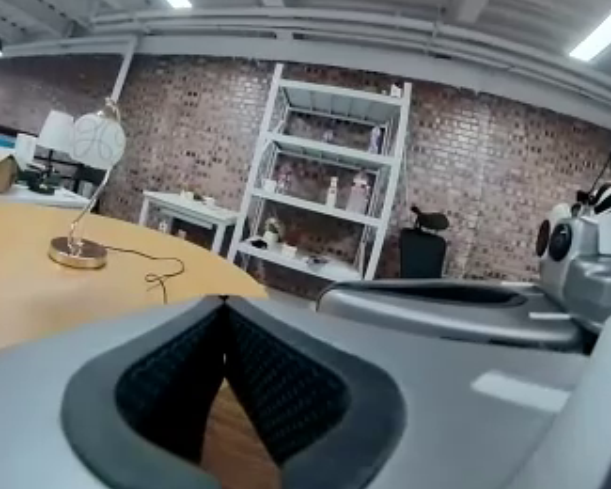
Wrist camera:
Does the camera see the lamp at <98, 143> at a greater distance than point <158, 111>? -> no
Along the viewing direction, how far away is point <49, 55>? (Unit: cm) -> In camera coordinates, point <49, 55> has a depth of 262.2 centimeters.
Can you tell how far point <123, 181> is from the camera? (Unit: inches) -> The camera sees point <123, 181> at a depth of 108.0 inches.
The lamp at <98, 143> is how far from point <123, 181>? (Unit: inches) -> The segment joining point <123, 181> and the lamp at <98, 143> has a length of 113.0 inches.
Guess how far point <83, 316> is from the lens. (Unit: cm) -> The camera sees point <83, 316> at a depth of 39.6 centimeters.
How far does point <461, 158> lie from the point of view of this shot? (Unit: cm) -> From where the picture was taken, point <461, 158> is about 242.9 centimeters away.
